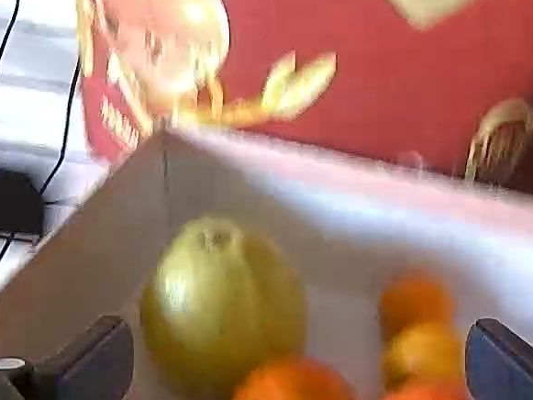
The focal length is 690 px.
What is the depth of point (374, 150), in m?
0.264
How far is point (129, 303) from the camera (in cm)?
25.8
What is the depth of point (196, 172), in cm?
27.6
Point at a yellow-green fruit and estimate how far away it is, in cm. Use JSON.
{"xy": [225, 300], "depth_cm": 21.3}
